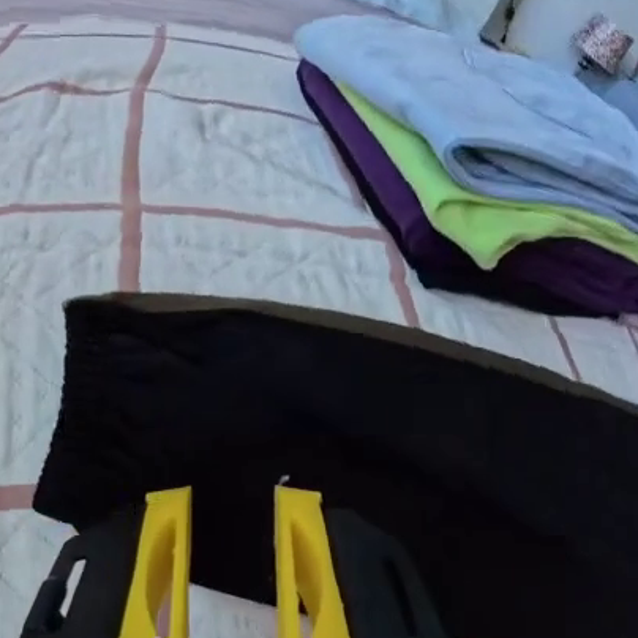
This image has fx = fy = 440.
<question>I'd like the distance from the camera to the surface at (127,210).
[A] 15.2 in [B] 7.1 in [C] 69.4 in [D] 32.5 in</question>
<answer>[A] 15.2 in</answer>
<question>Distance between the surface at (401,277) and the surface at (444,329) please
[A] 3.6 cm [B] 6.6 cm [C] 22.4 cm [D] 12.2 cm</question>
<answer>[B] 6.6 cm</answer>
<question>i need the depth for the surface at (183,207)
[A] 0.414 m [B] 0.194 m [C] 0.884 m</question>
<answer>[A] 0.414 m</answer>
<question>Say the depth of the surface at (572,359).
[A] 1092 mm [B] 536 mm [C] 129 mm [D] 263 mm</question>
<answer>[B] 536 mm</answer>
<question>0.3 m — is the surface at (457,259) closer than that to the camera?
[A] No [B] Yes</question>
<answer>[A] No</answer>
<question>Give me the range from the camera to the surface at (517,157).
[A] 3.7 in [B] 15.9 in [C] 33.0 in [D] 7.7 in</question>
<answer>[B] 15.9 in</answer>
